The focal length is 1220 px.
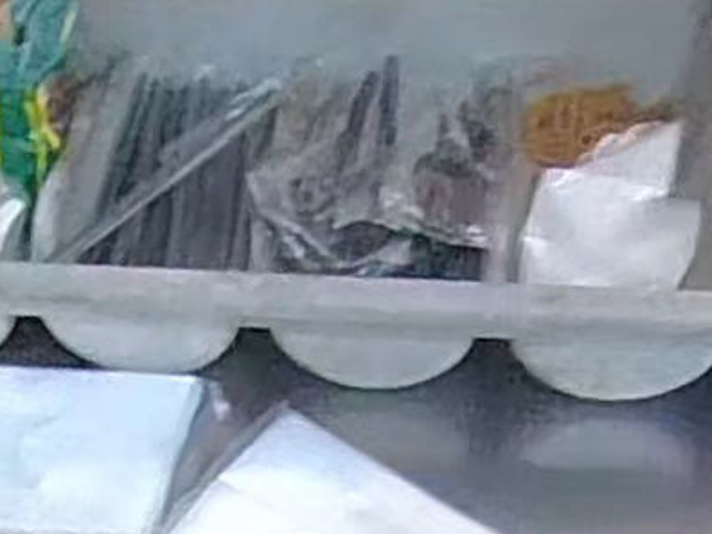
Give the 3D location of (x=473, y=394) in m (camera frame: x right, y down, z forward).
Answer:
(0.061, 0.066, 0.632)

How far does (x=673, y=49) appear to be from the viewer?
0.735 meters

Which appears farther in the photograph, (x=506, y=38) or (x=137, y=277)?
(x=506, y=38)

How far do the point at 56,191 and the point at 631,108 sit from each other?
1.107ft

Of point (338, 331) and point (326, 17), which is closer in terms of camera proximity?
point (338, 331)

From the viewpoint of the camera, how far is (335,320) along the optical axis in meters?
0.573

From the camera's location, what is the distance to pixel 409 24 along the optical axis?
764mm

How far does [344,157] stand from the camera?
2.085 ft

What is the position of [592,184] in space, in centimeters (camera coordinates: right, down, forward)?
(13.1, -4.6, 68.5)

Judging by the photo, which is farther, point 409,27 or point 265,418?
point 409,27

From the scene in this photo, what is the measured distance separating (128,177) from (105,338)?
0.115 metres

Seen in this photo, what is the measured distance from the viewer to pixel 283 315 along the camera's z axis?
0.565m

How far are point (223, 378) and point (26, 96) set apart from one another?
0.195 meters

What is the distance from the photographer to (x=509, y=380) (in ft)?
2.066

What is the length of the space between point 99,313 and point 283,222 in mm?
101

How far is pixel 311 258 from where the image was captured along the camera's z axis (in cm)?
58.3

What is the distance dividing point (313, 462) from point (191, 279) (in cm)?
10.9

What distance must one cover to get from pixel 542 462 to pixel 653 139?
0.198 metres

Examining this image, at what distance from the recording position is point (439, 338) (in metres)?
0.592

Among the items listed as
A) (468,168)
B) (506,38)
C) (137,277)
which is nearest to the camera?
(137,277)

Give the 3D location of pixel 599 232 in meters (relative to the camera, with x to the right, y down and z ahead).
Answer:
(0.132, -0.018, 0.672)

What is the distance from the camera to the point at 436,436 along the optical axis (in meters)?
0.635

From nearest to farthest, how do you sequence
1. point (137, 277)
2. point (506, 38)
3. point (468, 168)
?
point (137, 277) → point (468, 168) → point (506, 38)
